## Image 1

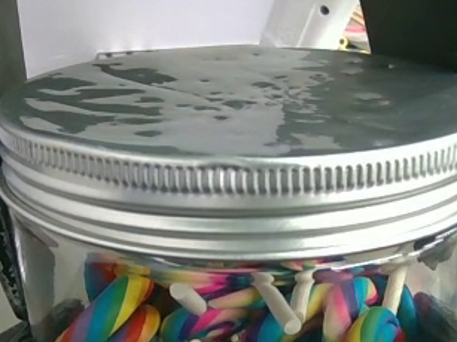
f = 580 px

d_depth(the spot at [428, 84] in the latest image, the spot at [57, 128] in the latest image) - 0.027 metres
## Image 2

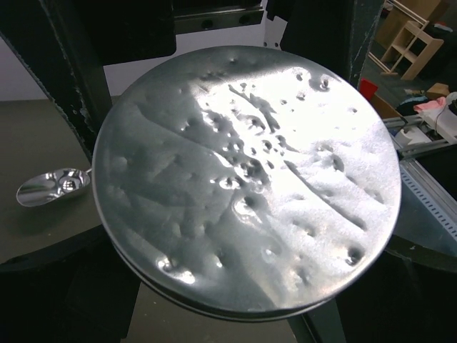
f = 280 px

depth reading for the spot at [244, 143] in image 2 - 0.074 metres
